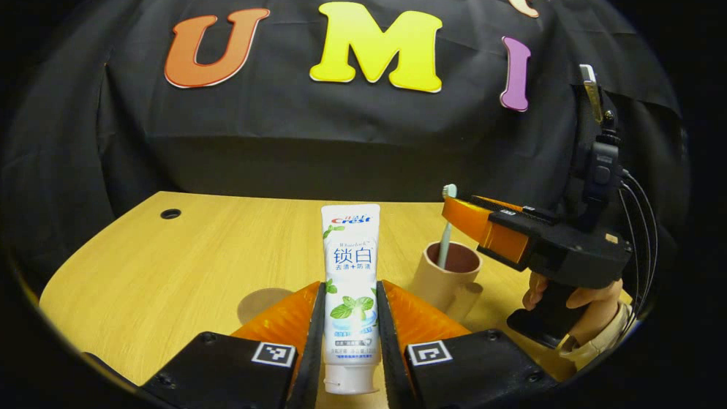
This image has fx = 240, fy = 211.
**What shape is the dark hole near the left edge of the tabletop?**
Round, like an oval from here

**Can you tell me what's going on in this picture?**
A gripper with orange fingers holds a tube of toothpaste over a wooden table, while a second hand-held gripper is at a toothbrush standing in a brown cup, with colorful letters on a black backdrop behind.

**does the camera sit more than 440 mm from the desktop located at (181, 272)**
No

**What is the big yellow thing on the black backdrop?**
It's a letter M.

